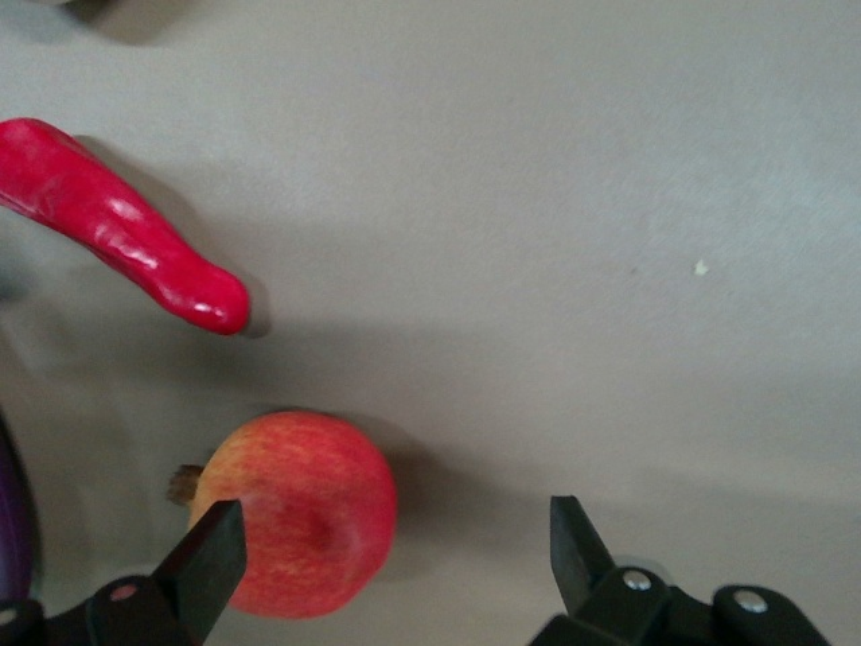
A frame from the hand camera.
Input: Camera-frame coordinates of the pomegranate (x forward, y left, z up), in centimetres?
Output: 18.0, 4.2, -5.5
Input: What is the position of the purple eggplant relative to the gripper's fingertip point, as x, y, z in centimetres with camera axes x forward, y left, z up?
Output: 8.2, 18.5, -3.1
